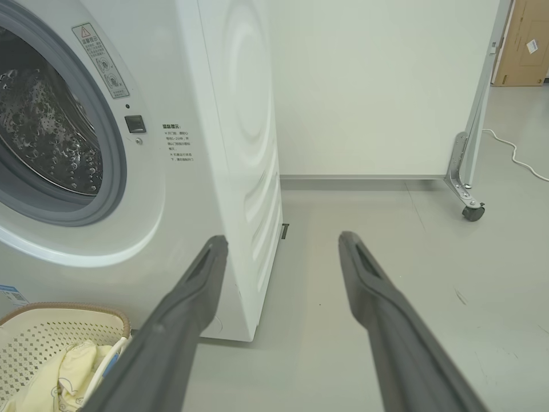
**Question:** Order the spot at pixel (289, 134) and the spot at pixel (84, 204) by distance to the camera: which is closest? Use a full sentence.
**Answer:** Between the spot at pixel (84, 204) and the spot at pixel (289, 134), the nearer to the camera turns out to be the spot at pixel (84, 204).

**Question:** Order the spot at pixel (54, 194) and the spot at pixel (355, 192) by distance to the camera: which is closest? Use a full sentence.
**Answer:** Between the spot at pixel (355, 192) and the spot at pixel (54, 194), the nearer to the camera turns out to be the spot at pixel (54, 194).

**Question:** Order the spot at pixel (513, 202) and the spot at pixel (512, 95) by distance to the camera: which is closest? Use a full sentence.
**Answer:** Between the spot at pixel (512, 95) and the spot at pixel (513, 202), the nearer to the camera turns out to be the spot at pixel (513, 202).

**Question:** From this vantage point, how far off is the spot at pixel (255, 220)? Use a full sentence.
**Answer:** The distance from the camera to the spot at pixel (255, 220) is 54.8 centimeters.

